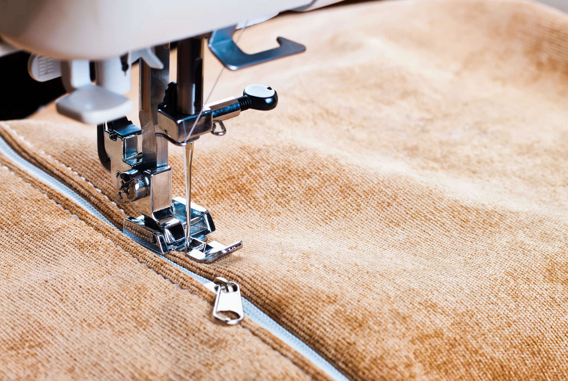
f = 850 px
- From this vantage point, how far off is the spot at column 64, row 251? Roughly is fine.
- approximately 9 inches
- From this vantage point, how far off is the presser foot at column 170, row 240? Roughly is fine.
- approximately 9 inches
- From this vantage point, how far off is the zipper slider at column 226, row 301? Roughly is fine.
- approximately 8 inches
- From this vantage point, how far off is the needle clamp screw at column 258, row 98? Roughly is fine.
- approximately 8 inches
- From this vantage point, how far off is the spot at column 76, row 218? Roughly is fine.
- approximately 9 inches
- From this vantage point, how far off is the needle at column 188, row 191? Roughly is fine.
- approximately 9 inches
